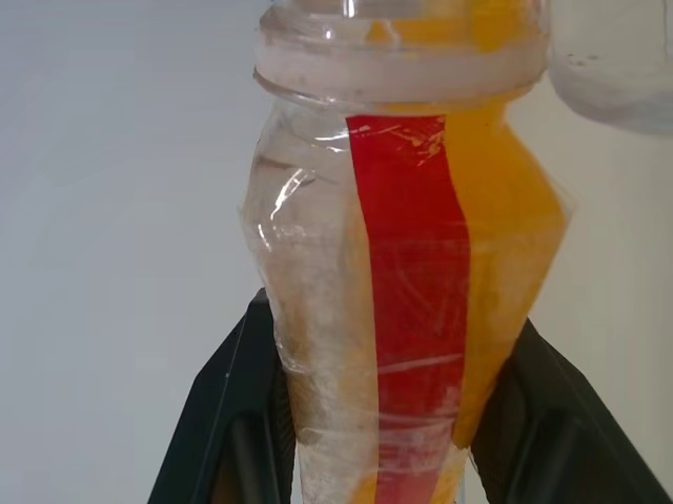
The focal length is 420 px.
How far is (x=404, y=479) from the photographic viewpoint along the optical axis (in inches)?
2.82

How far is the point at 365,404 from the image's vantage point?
6.4 centimetres

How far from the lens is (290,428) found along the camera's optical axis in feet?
0.24

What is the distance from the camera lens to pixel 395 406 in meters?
0.06

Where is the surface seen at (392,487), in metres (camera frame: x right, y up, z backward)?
(0.009, -0.041, -0.073)

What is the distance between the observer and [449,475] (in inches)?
2.90

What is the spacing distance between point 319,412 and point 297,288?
0.02 meters

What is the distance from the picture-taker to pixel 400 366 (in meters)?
0.06

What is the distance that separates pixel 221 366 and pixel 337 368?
0.02m

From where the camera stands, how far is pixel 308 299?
62 mm

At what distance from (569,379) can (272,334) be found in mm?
47

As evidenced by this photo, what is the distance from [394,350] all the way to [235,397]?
2.5cm

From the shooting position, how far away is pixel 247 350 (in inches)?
2.61

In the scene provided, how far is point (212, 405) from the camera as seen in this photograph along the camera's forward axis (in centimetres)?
6.0

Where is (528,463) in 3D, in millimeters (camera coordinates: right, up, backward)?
(28, -32, -62)

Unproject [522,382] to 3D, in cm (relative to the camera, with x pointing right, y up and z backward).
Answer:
(2.7, -1.9, -6.2)
